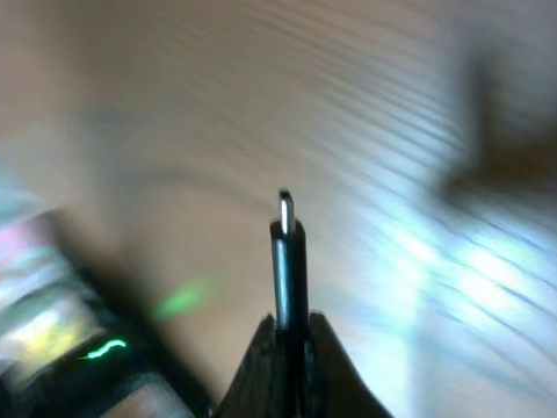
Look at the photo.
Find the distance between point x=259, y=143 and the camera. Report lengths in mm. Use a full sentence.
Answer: The camera is separated from point x=259, y=143 by 148mm.
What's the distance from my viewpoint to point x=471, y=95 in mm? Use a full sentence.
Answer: Looking through the camera, point x=471, y=95 is about 89mm away.
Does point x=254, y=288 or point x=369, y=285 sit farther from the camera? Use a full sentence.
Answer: Of the pair point x=254, y=288 and point x=369, y=285, the one farther out is point x=254, y=288.
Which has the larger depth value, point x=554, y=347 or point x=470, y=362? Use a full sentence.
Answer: In this photo, of point x=554, y=347 and point x=470, y=362, the more distant one is point x=470, y=362.
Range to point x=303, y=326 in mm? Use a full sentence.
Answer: Measured from the camera, point x=303, y=326 is 84mm away.
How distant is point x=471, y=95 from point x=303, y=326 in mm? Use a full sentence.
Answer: In the real scene, point x=303, y=326 and point x=471, y=95 are separated by 67mm, point to point.
